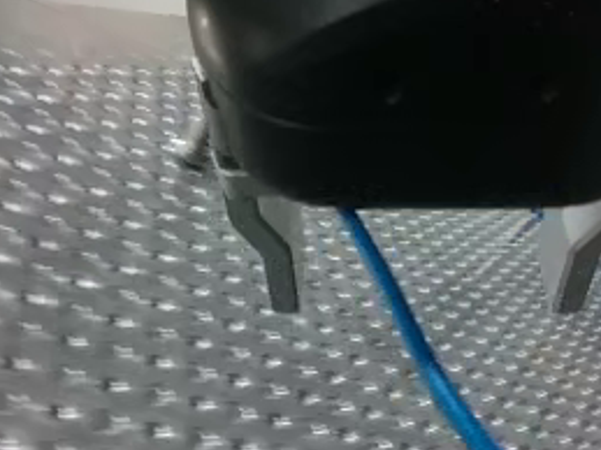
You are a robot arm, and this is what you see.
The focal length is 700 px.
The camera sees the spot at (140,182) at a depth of 320 mm.
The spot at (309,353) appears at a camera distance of 283 mm.
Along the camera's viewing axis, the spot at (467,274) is 417 mm out.
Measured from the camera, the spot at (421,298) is 365 mm away.
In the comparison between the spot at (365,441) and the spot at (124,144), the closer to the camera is the spot at (365,441).
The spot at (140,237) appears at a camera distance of 289 mm.
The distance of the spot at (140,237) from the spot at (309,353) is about 82 mm.
